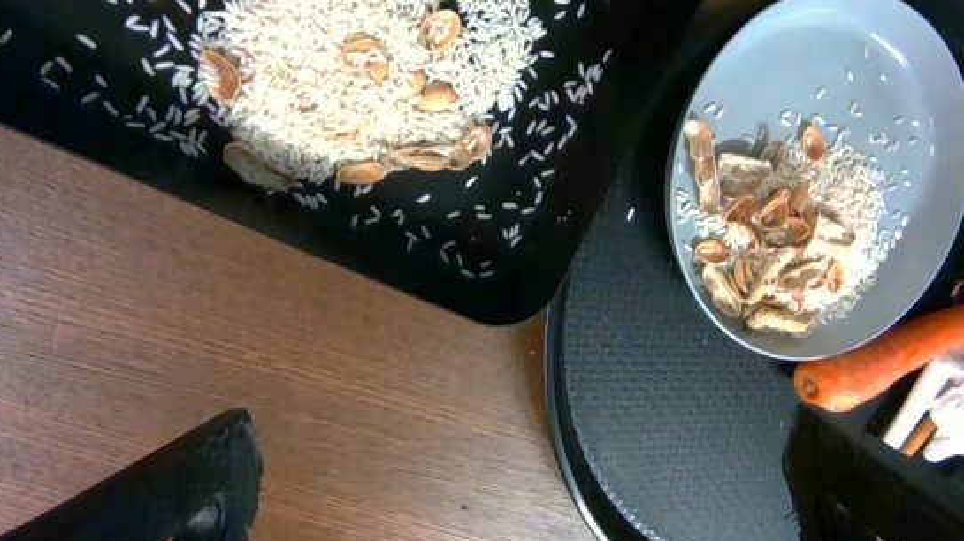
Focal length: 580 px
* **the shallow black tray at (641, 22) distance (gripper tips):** 22 centimetres
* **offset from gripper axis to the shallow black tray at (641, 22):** right: 5 centimetres, then up: 4 centimetres
